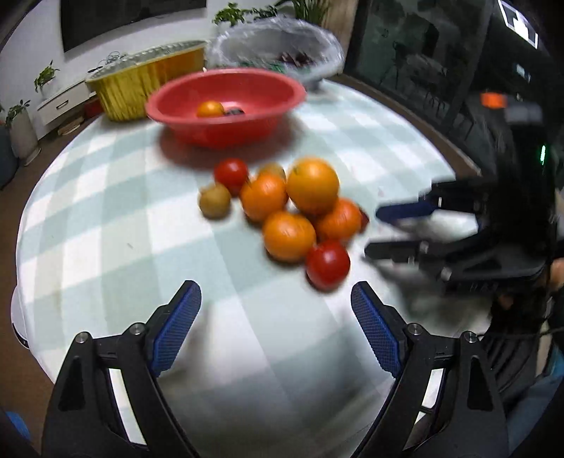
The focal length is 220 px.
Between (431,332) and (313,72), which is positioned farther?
(313,72)

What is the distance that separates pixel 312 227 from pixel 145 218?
0.148 m

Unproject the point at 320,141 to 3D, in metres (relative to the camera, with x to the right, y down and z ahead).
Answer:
(0.058, -0.110, 0.261)

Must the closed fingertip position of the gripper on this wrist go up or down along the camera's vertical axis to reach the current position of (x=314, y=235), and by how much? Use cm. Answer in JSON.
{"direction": "up", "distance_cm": 2.9}

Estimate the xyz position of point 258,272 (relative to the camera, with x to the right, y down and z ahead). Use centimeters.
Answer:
(-1.3, 3.3, 15.8)

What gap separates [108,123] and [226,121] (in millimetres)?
311

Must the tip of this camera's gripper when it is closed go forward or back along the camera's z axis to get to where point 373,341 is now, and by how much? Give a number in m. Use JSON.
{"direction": "back", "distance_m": 0.046}

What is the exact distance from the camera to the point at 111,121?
11.31 inches

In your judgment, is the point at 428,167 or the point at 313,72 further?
the point at 313,72

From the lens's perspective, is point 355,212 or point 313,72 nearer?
point 355,212

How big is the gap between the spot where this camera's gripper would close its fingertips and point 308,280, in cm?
3.6

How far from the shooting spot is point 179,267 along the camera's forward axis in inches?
6.04

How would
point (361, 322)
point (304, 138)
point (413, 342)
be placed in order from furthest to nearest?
point (304, 138)
point (361, 322)
point (413, 342)

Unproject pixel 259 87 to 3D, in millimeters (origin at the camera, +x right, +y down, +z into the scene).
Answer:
(-24, -216, 284)

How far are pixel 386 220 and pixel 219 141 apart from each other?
0.188m

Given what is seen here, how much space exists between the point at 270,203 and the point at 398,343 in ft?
0.406

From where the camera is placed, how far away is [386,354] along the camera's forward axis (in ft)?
0.229

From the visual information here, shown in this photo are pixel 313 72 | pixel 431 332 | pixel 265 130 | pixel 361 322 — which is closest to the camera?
pixel 361 322

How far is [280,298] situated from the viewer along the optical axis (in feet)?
0.483

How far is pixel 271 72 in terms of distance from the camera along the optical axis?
0.893ft

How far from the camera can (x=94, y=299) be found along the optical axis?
12.6 centimetres

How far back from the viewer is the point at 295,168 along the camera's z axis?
146 mm

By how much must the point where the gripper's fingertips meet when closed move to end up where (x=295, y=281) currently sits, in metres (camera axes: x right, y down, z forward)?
(0.014, 0.004, 0.025)

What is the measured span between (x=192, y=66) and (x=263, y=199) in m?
0.299

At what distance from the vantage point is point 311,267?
0.479ft

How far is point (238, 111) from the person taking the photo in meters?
0.255

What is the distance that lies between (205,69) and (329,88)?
266 mm
